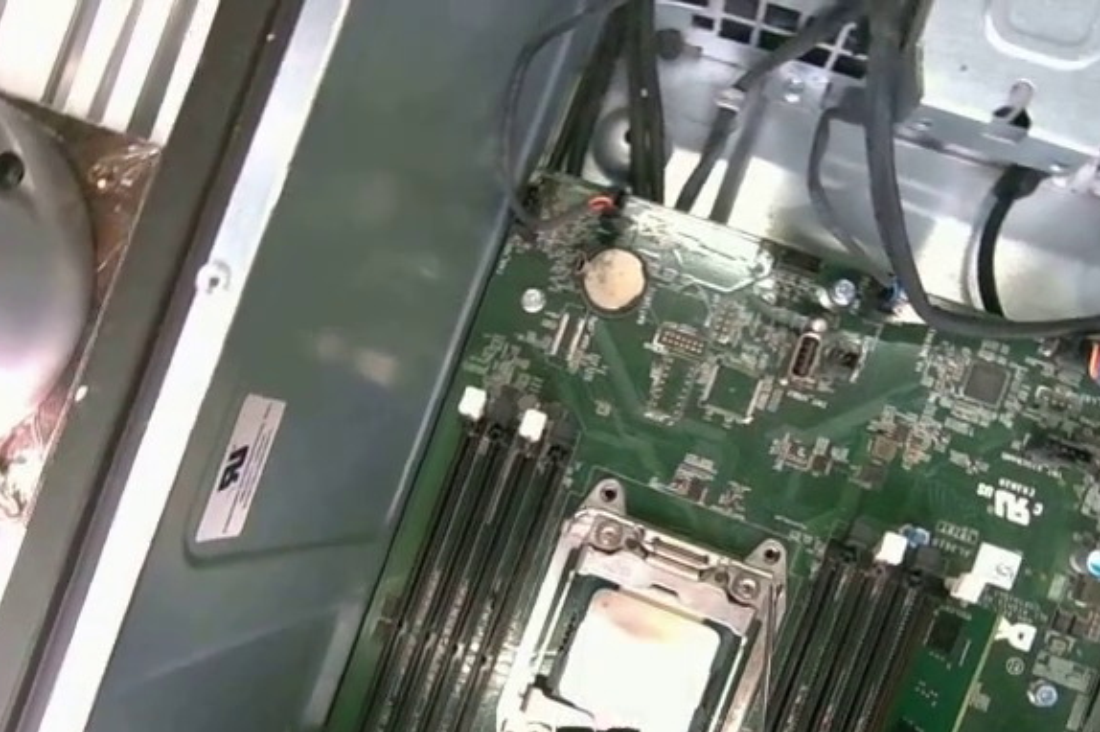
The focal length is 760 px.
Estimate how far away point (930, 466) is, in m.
0.241
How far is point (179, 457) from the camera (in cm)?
11.0
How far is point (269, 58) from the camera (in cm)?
11.0
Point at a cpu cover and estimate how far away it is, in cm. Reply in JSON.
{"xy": [669, 562], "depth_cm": 24.3}
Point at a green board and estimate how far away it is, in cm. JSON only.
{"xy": [752, 414], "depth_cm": 24.7}
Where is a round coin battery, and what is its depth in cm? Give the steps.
Pixel: (612, 280)
Endpoints: (584, 294), (644, 264)
Span in the image = √((644 − 584)² + (294 − 264)²) = 67 px
True span ≈ 2.2 cm
Distance = focal length × true span / span in the image = 760 × 2.2 / 67 = 25.0 cm
